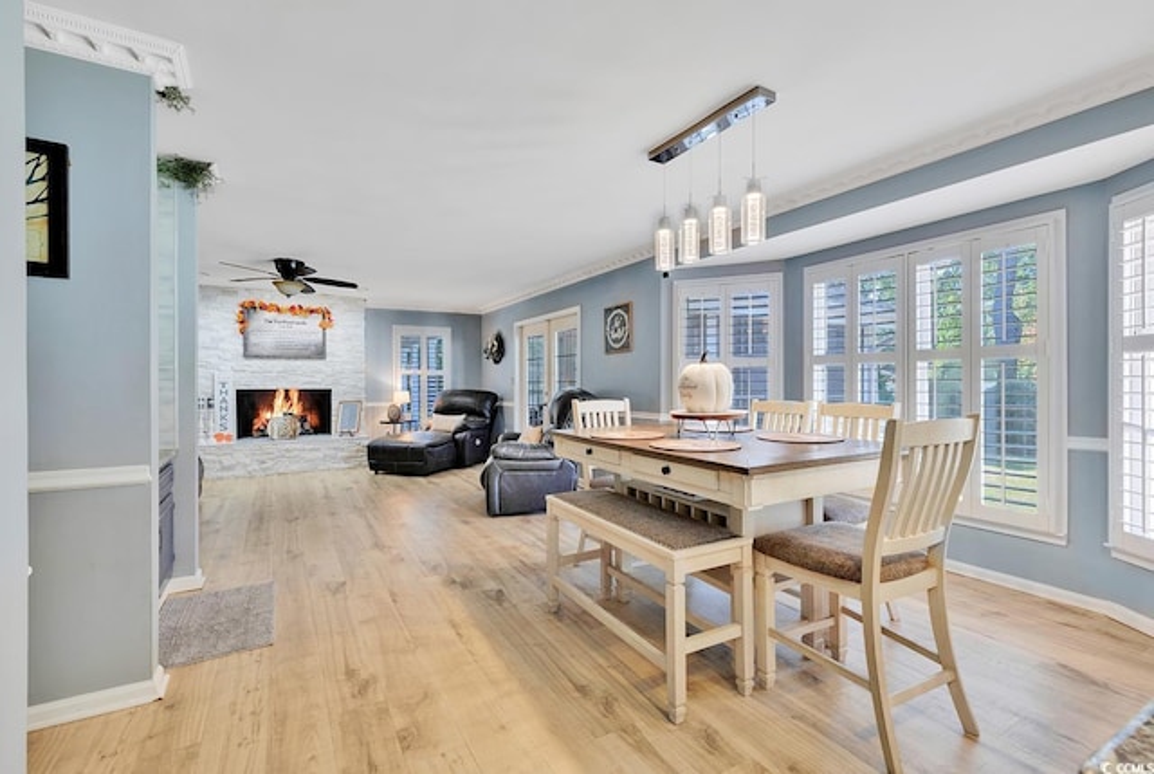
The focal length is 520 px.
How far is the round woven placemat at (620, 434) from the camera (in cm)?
260.9
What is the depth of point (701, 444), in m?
2.19
